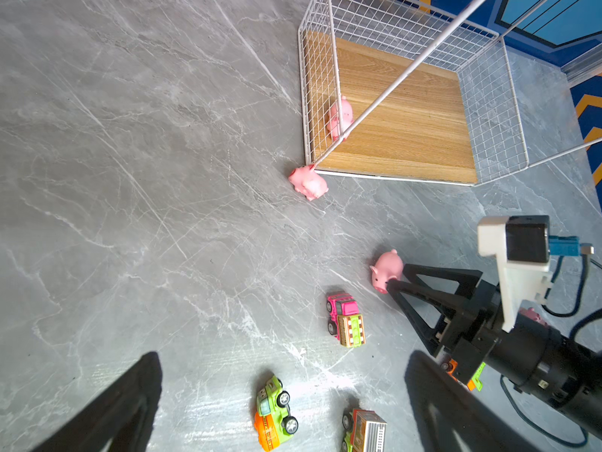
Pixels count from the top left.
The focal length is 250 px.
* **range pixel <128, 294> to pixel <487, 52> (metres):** 0.727
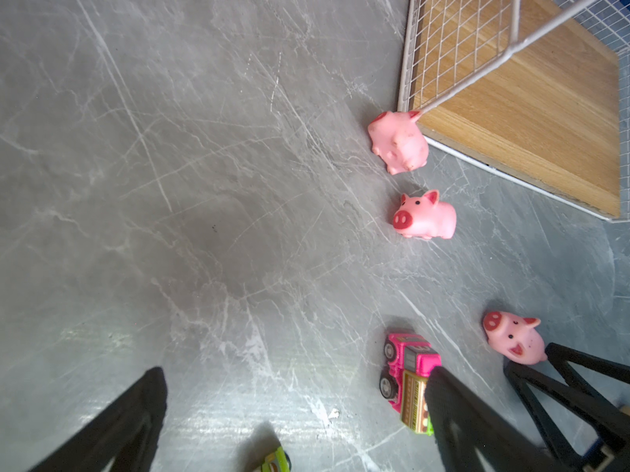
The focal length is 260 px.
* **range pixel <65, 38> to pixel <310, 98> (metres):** 0.140
